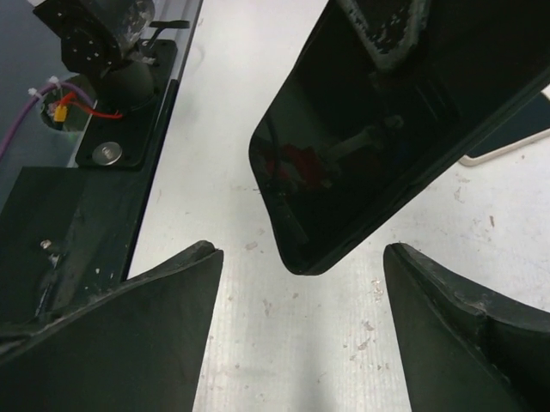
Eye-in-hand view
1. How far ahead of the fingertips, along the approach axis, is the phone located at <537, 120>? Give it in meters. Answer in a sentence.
Depth-wise, along the approach, the phone located at <537, 120> lies in front of the fingers by 0.264 meters.
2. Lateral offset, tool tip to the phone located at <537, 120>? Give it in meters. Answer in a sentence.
The arm's lateral step to align the jaws with the phone located at <537, 120> is 0.266 meters to the right.
